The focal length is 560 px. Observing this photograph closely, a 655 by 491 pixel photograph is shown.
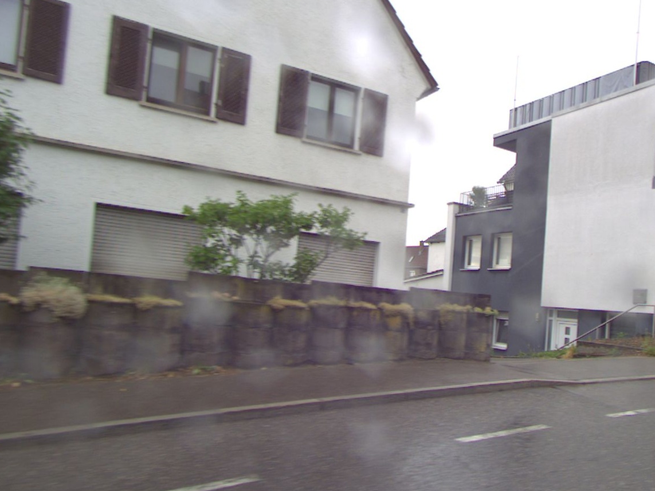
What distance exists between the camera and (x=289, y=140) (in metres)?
11.3

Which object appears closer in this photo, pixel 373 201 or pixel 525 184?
pixel 373 201

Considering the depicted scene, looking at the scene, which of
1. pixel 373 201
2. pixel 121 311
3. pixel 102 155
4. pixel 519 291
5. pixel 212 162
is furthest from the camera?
pixel 519 291

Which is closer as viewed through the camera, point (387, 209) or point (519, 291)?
point (387, 209)

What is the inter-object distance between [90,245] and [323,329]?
4.57 meters

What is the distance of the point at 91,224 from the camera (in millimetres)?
9961

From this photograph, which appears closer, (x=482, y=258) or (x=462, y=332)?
(x=462, y=332)

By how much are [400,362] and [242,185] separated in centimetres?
463

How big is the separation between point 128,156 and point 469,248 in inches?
651

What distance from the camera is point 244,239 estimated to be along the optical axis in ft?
35.6

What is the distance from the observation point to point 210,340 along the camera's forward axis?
281 inches

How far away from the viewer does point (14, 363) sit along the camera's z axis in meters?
6.28

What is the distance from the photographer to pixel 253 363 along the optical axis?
7311 mm

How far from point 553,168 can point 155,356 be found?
15.5 meters

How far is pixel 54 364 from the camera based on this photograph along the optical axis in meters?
6.37

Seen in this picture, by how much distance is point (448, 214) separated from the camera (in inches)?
927

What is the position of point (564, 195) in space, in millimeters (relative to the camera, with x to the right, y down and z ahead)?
(7716, -1585, 17784)

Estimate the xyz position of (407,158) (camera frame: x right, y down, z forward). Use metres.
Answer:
(1.78, -1.84, 12.42)

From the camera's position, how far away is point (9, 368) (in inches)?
246

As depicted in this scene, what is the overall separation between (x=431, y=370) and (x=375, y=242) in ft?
13.1

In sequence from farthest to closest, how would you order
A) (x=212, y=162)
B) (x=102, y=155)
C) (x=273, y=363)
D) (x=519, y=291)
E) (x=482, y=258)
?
(x=482, y=258)
(x=519, y=291)
(x=212, y=162)
(x=102, y=155)
(x=273, y=363)

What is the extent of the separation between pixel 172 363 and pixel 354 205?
5.81 meters

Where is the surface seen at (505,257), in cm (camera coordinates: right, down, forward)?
(668, 42, 2055)
